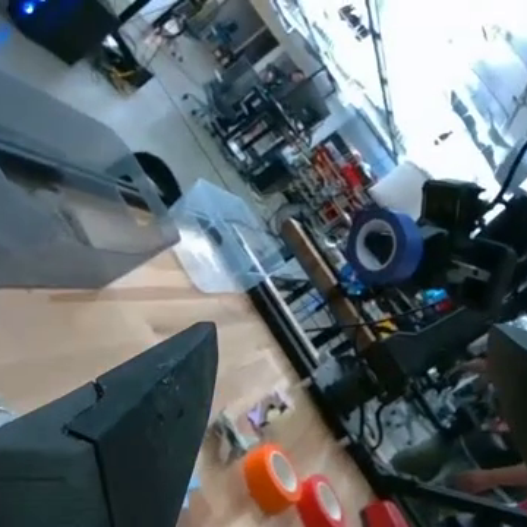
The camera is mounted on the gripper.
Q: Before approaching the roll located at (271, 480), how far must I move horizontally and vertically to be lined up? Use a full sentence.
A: The alignment correction needed for the roll located at (271, 480) in the gripper's own frame is 46 millimeters left and 283 millimeters down.
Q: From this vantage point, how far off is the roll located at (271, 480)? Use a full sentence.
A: The distance from the camera to the roll located at (271, 480) is 442 millimeters.
